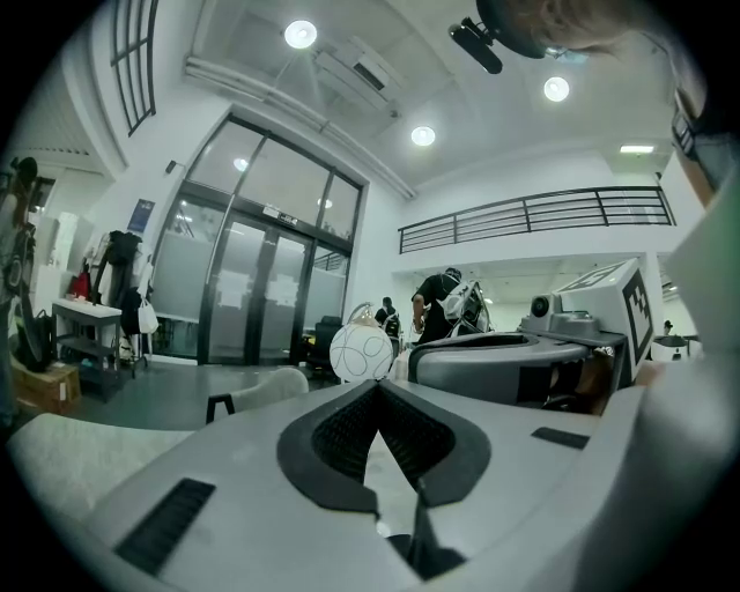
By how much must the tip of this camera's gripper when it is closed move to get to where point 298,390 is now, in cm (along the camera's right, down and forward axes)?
(-34.8, 37.8, 59.0)

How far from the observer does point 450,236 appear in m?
3.514

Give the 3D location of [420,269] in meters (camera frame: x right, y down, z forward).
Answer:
(1.048, -0.573, 3.882)

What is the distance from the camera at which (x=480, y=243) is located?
9.724 feet

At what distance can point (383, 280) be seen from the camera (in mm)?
4054

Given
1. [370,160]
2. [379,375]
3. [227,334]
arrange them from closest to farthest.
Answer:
[379,375], [227,334], [370,160]

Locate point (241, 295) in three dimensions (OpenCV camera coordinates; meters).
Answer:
(-2.115, 0.005, 2.394)

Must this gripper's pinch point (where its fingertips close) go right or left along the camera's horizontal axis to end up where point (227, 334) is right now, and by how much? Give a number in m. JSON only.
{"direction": "left", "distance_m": 2.295}

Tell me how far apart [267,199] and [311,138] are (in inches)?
64.58

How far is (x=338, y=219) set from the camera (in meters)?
3.662

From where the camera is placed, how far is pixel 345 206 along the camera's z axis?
3801 mm

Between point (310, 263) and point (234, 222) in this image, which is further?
point (310, 263)

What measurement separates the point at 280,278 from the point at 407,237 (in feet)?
10.363

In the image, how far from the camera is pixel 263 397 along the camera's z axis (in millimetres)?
720

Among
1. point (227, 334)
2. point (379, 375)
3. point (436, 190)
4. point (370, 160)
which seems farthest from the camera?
point (436, 190)

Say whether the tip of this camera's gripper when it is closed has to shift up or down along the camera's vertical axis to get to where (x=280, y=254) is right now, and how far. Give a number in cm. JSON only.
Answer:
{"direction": "up", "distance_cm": 76.3}

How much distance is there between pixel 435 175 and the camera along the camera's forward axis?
3.883 meters

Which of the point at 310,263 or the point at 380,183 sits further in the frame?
the point at 380,183

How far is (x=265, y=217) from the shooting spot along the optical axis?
2.574m

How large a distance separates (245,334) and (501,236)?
471.6 centimetres

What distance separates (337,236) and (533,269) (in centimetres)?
395.8

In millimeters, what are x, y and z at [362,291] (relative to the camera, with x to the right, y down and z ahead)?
(-243, -67, 3639)

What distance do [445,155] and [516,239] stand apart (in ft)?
8.306

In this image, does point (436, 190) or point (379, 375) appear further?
point (436, 190)

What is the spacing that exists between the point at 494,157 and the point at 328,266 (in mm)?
4473

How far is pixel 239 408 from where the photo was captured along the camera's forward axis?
659 mm

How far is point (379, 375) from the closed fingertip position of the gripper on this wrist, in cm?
22.6
